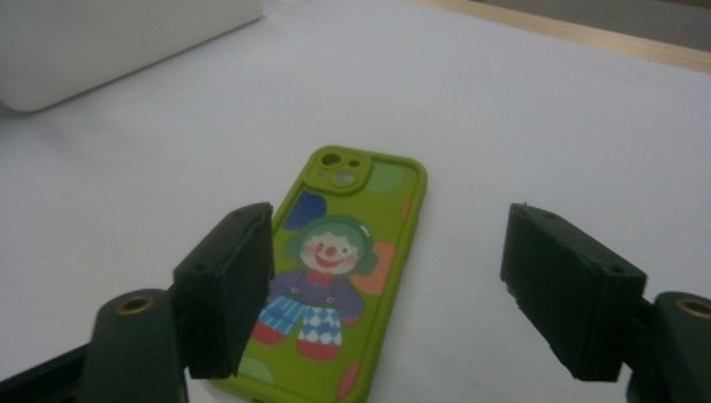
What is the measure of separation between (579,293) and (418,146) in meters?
0.19

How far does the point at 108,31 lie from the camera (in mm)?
309

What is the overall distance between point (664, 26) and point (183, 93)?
2301mm

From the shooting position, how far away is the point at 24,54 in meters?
0.28

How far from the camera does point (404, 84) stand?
0.31m

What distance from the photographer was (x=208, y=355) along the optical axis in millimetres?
69

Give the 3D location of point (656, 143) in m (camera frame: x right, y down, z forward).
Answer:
(0.199, -0.038, 0.238)

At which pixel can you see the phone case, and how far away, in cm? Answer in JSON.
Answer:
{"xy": [344, 261], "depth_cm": 18.0}

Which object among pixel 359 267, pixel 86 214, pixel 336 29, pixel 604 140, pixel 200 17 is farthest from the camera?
pixel 336 29

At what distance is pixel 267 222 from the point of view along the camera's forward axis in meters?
0.09

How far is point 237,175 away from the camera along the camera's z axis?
0.798ft

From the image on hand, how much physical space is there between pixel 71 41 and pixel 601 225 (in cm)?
40.4

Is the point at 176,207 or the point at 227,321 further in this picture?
the point at 176,207

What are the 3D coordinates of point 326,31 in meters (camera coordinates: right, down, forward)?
(-0.031, -0.182, 0.389)

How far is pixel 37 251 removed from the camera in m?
0.21

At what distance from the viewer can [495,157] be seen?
0.794ft

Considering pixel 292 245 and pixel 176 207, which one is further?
pixel 176 207

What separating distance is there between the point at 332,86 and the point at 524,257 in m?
0.26
